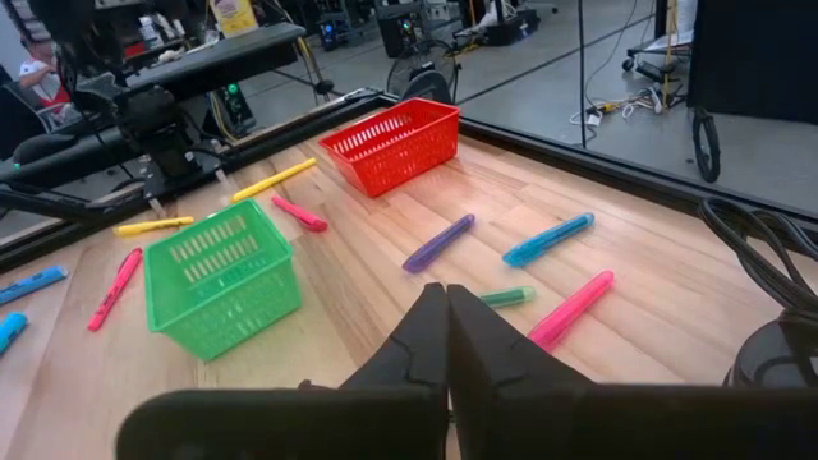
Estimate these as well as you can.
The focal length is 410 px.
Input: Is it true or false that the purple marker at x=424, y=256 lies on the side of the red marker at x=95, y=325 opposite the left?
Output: true
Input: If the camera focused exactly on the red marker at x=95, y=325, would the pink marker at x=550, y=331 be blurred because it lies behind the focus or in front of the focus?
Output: in front of the focus
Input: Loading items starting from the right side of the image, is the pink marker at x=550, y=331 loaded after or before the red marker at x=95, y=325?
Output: before
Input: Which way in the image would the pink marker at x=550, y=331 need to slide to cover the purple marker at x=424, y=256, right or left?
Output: left
